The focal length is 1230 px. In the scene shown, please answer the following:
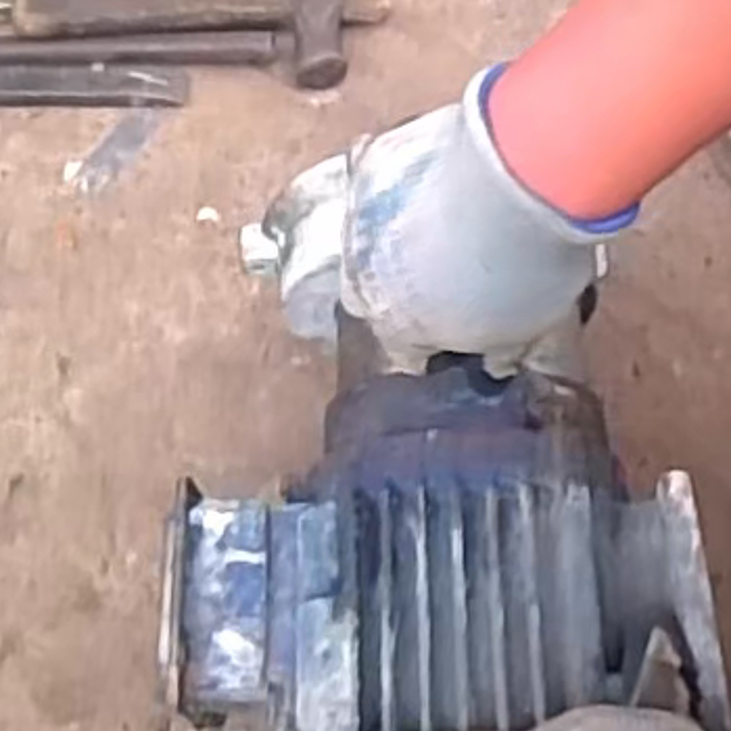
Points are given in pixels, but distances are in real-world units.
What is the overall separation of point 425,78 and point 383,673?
1.587ft

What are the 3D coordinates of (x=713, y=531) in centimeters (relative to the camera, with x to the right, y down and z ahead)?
(20.5, 9.6, 75.2)

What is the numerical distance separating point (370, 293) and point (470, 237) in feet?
0.192

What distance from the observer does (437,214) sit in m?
0.461

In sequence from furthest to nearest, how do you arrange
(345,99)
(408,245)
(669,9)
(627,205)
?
(345,99) > (408,245) > (627,205) > (669,9)

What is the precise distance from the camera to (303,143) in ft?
2.845

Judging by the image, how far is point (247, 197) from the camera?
0.846m

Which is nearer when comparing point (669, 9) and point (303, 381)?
point (669, 9)

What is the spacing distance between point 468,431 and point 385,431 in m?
0.041

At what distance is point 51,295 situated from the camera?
2.697 feet

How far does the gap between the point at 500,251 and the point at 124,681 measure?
40.1 cm

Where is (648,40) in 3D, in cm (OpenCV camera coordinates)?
(8.9, -10.2, 38.4)

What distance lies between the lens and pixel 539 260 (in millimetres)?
449

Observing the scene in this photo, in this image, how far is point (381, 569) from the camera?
1.862 feet

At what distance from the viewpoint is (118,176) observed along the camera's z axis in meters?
0.863

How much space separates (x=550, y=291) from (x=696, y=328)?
0.379 m

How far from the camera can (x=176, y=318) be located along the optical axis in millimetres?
815

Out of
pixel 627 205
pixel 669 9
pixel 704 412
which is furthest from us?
pixel 704 412

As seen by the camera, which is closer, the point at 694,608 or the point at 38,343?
the point at 694,608

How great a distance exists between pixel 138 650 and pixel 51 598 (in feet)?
0.200

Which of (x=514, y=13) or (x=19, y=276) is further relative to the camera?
(x=514, y=13)

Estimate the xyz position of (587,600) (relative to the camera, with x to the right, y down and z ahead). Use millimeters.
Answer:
(97, 102, 558)

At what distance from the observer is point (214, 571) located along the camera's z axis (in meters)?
0.602
